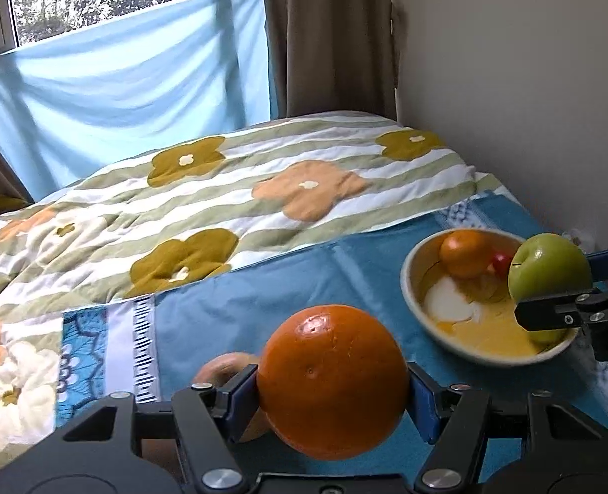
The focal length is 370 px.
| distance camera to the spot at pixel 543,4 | 69 centimeters |
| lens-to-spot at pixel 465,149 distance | 123 centimeters |
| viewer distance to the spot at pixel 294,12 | 124 centimeters |
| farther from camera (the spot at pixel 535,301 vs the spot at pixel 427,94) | the spot at pixel 427,94 |
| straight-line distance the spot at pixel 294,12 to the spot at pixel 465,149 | 84 centimeters |
